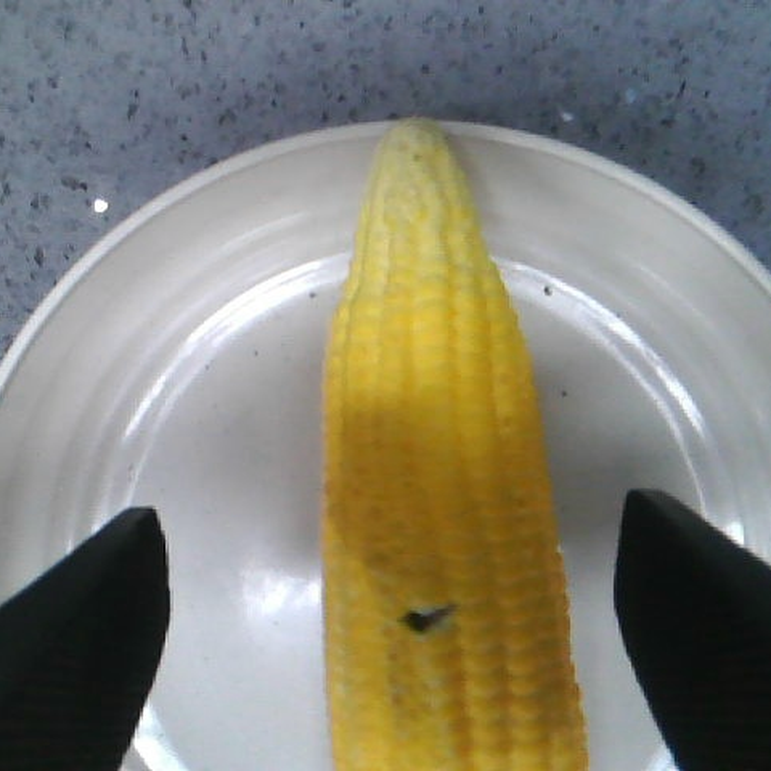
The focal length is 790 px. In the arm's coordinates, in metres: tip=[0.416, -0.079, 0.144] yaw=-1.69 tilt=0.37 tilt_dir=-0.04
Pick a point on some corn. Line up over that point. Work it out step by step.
Corn: pixel (450, 670)
Where the gripper would land: (394, 531)
Gap right in the image ≈ 0.009 m
Gap up in the image ≈ -0.020 m
Image right, in the arm's axes = (cos(yaw), sin(yaw)) = (cos(-1.69), sin(-1.69)) = (-0.119, -0.993)
Image up, in the arm's axes = (-sin(yaw), cos(yaw)) = (0.993, -0.119)
Move = gap right × image right + gap up × image up = 0.009 × (-0.119, -0.993) + (-0.020) × (0.993, -0.119) = (-0.021, -0.007) m
Target = tip + move = (0.416, -0.079) + (-0.021, -0.007) = (0.395, -0.086) m
Length of the move = √((-0.021)² + (-0.007)²) = 0.022 m
Lined up before the move (within 0.02 m)? 0.022 ≥ 0.02, so no
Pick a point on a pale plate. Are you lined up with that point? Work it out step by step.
Pale plate: pixel (158, 384)
Where the gripper would land: (394, 531)
Gap right in the image ≈ -0.056 m
Gap up in the image ≈ 0.021 m
Image right, in the arm's axes = (cos(yaw), sin(yaw)) = (cos(-1.69), sin(-1.69)) = (-0.119, -0.993)
Image up, in the arm's axes = (-sin(yaw), cos(yaw)) = (0.993, -0.119)
Move = gap right × image right + gap up × image up = -0.056 × (-0.119, -0.993) + 0.021 × (0.993, -0.119) = (0.028, 0.053) m
Target = tip + move = (0.416, -0.079) + (0.028, 0.053) = (0.444, -0.026) m
Length of the move = √(0.028² + 0.053²) = 0.060 m
Lined up (within 0.02 m)? 0.060 ≥ 0.02, so no
